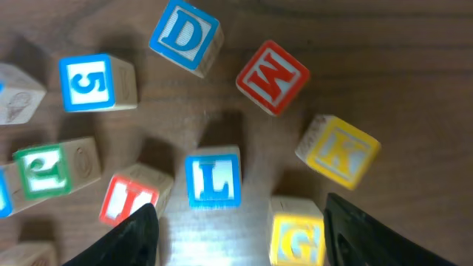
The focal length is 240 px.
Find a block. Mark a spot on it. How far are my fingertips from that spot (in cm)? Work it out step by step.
Where the fingertips would meet: at (233, 220), depth ~ 9.5 cm
Block: at (337, 148), depth ~ 13.0 cm
Ahead = object depth - fingertip depth = 13.0 - 9.5 = 3.5 cm
Right of the fingertips ~ 5.6 cm
Down from the fingertips ~ -2.6 cm
Straight-line distance = sqrt(ahead**2 + right**2 + down**2) = sqrt(3.5**2 + 5.6**2 + (-2.6)**2) = 7.1 cm
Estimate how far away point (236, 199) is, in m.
0.135
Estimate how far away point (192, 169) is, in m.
0.135
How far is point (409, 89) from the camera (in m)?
0.157
